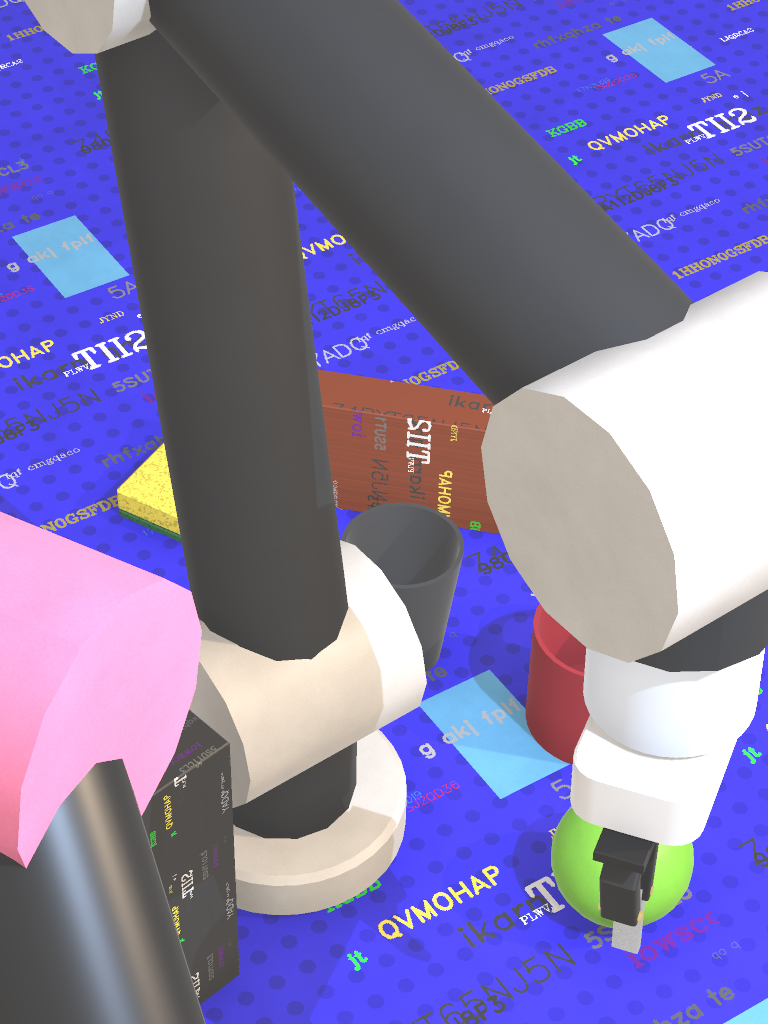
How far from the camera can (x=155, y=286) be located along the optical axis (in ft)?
3.58

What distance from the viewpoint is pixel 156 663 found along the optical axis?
0.60 meters

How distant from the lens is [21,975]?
572 millimetres

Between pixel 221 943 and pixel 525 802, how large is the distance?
0.22 meters

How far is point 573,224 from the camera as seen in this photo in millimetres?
867

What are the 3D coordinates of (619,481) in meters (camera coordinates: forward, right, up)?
(0.796, 0.082, 0.011)

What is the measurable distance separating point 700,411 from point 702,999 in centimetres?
56.0

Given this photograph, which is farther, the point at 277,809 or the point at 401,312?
the point at 401,312

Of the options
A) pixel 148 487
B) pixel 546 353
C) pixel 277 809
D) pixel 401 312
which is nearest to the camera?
pixel 546 353

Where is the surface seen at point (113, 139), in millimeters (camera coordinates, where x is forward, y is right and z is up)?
(1062, -126, 174)

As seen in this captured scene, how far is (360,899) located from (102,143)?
79.5 centimetres

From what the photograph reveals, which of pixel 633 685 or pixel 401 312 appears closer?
pixel 633 685

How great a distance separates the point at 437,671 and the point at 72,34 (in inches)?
22.21

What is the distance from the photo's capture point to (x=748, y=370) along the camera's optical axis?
2.678ft

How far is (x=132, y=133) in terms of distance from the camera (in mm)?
1044

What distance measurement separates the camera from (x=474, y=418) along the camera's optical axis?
1.49m

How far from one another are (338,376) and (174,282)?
439mm

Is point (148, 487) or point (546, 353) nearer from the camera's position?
point (546, 353)

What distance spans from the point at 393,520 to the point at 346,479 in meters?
0.11

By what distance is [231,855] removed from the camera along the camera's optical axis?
1197mm

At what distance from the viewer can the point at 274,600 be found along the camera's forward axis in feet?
3.89

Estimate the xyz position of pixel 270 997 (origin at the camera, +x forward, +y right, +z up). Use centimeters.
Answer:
(126.2, -6.3, -27.0)

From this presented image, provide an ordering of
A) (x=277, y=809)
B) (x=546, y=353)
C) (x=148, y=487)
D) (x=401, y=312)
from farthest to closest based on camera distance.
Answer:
1. (x=401, y=312)
2. (x=148, y=487)
3. (x=277, y=809)
4. (x=546, y=353)
